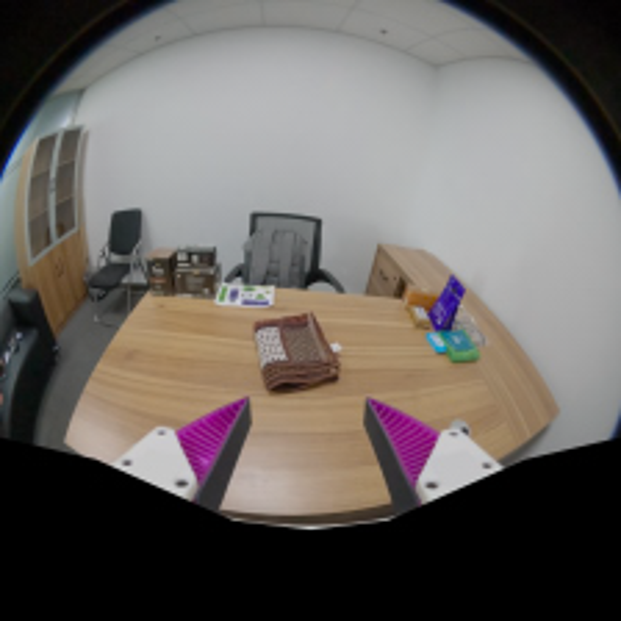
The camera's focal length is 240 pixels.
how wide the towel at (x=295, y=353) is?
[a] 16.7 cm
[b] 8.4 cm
[a]
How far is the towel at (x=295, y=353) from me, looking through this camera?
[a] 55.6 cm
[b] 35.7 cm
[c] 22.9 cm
[a]
